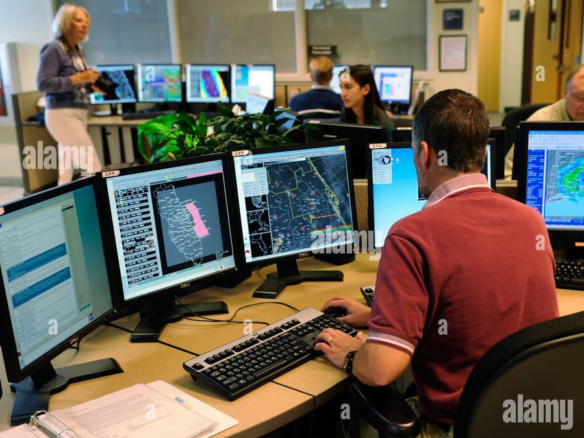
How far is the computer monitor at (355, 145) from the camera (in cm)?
265.2
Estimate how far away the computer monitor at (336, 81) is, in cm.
649.6
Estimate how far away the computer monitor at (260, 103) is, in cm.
609.4
